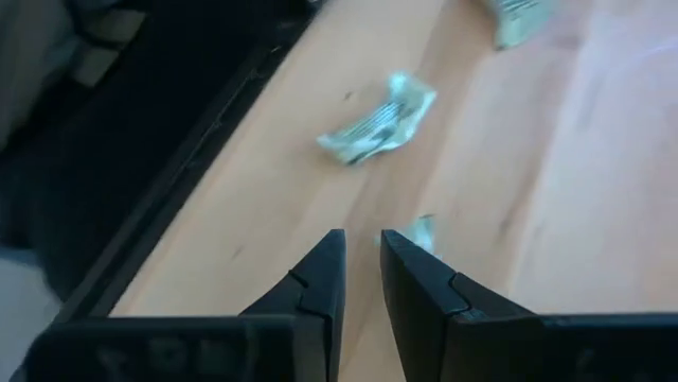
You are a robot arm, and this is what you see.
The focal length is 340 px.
The depth of the spot at pixel (571, 169) is 15 cm.
The distance between the lens and the spot at pixel (84, 163) is 37 cm.
From the viewpoint of this photo, the spot at pixel (583, 352) is 4 cm away.
In camera coordinates, the spot at pixel (215, 170) has a depth of 17 cm.
The segment joining the spot at pixel (112, 32) and the spot at pixel (571, 169) has a length of 50 cm.
